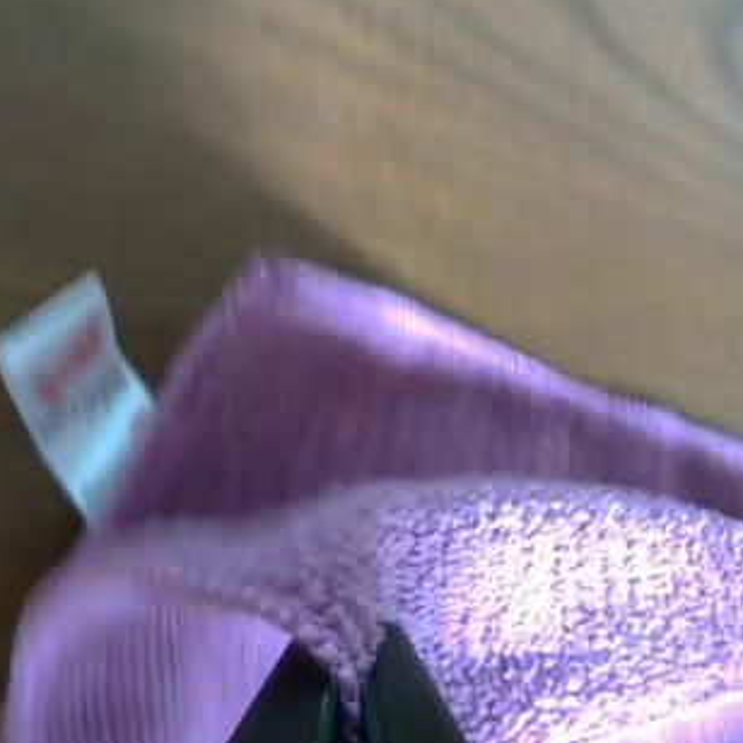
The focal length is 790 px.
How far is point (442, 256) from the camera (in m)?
0.18
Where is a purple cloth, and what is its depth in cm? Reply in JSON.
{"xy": [623, 572], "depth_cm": 18.8}
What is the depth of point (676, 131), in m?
0.25
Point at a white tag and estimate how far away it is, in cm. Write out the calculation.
Position in the image: (73, 382)
Opposite edges: (40, 308), (120, 467)
Apparent size = sqrt((120 - 40)^2 + (467 - 308)^2) = 178 px
Physical size ≈ 3.0 cm
Depth = focal length * physical size / apparent size = 790 * 3.0 / 178 = 13.3 cm
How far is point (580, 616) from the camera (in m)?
0.18
